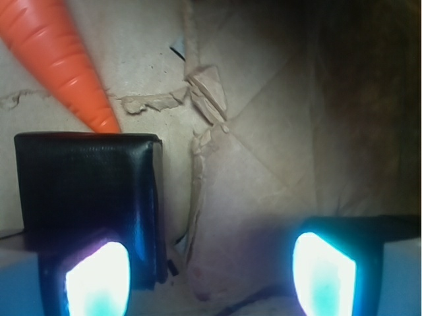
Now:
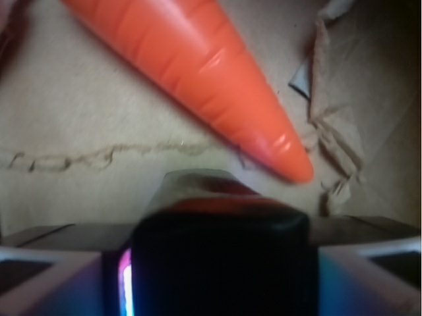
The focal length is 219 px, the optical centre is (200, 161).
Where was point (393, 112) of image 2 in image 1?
[261, 76]
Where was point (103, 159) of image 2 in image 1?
[11, 101]
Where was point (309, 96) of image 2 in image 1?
[185, 58]
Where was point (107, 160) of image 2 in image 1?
[15, 102]
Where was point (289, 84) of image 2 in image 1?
[170, 47]
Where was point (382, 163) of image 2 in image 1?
[246, 117]
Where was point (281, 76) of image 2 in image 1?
[164, 40]
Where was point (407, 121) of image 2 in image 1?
[274, 84]
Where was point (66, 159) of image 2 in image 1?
out of view
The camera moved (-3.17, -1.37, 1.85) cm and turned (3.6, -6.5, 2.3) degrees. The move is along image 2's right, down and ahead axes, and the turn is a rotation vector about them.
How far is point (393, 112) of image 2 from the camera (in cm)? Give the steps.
Same point in image 1: (261, 76)
Lens distortion: too large to triangulate
Estimated depth: about 6.8 cm
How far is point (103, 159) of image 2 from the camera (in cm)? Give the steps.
Same point in image 1: (11, 101)
Lens distortion: too large to triangulate
Estimated depth: about 6.2 cm
